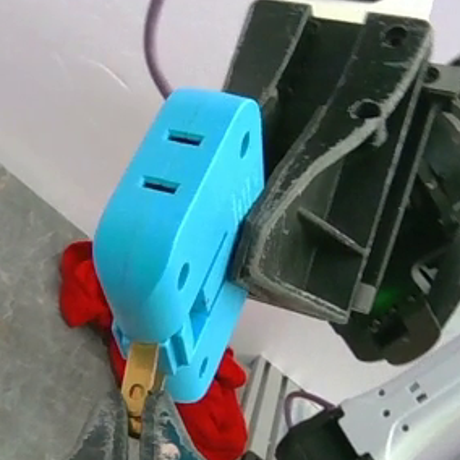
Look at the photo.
What's the camera's distance to the blue adapter block seen at (187, 191)? Round it.
Answer: 5 in
How long is the blue adapter block seen at (187, 191) physically? Round it.
Answer: 2 in
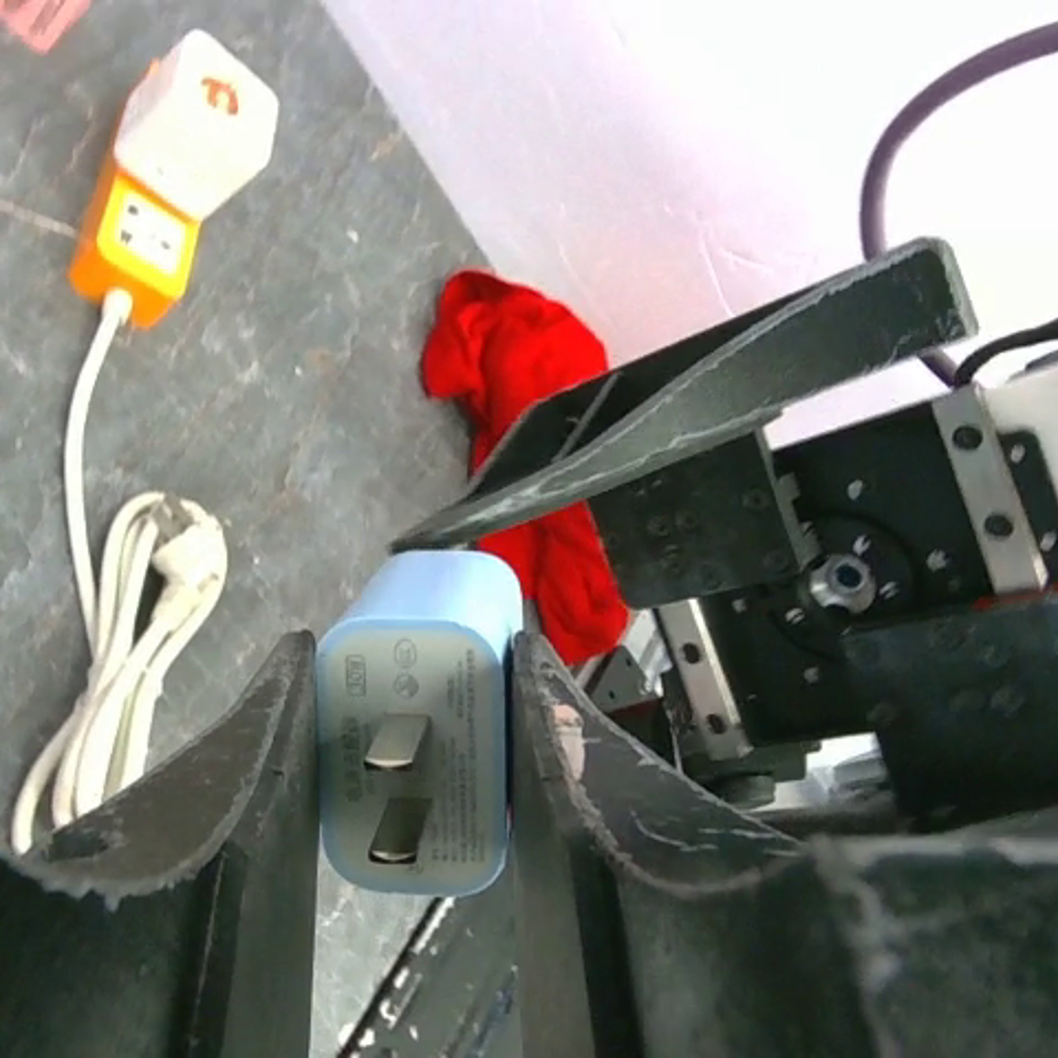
What's the camera's distance to the white plug seen at (197, 131)? Round it.
Answer: 18 in
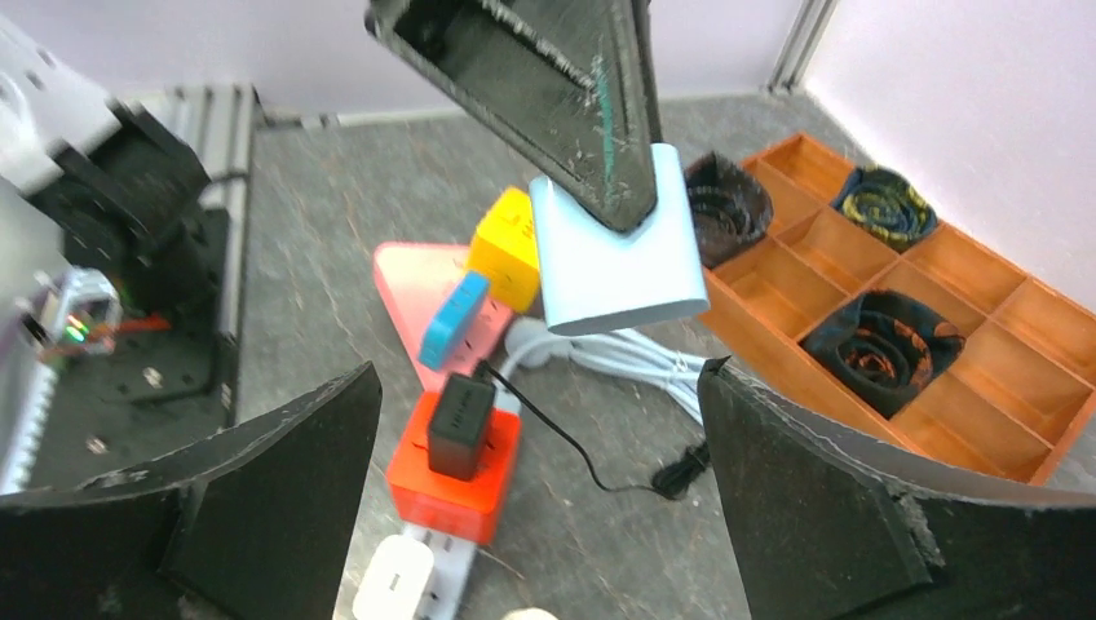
What's the camera's distance to the yellow cube seen at (504, 261)? Round it.
Answer: 16 in
